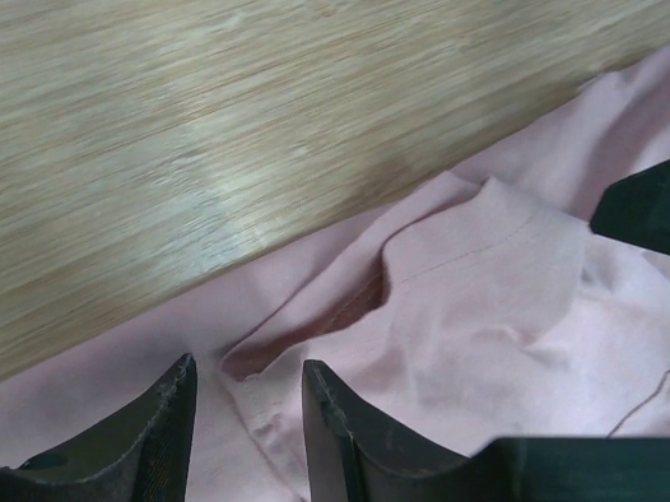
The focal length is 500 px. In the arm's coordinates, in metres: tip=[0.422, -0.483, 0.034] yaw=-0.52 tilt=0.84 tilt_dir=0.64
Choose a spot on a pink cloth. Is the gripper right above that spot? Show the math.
Pink cloth: pixel (468, 305)
Spot straight below the gripper: (246, 366)
Error right in the image ≈ 0.079 m
Error up in the image ≈ 0.017 m
Image right, in the arm's axes = (cos(yaw), sin(yaw)) = (cos(-0.52), sin(-0.52)) = (0.868, -0.497)
Image up, in the arm's axes = (-sin(yaw), cos(yaw)) = (0.497, 0.868)
Move = error right * image right + error up * image up = 0.079 * (0.868, -0.497) + 0.017 * (0.497, 0.868) = (0.077, -0.025) m
Target = tip + move = (0.422, -0.483) + (0.077, -0.025) = (0.499, -0.508) m
Length of the move = sqrt(0.077^2 + (-0.025)^2) = 0.081 m
Lined up (within 0.02 m)? 0.081 >= 0.02, so no
